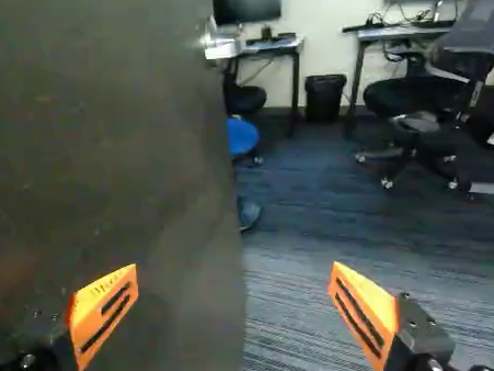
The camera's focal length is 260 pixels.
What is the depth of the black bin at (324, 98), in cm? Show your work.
Actual span ≈ 30.8 cm
Edge pixels: (307, 98), (340, 98)
Span in the image = 340 − 307 = 33 px
Distance from the camera = focal length × actual span ÷ span in the image = 260 × 30.8 ÷ 33 = 242.7 cm
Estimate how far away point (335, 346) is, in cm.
97.5
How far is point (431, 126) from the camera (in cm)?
148.9
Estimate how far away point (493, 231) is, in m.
1.297
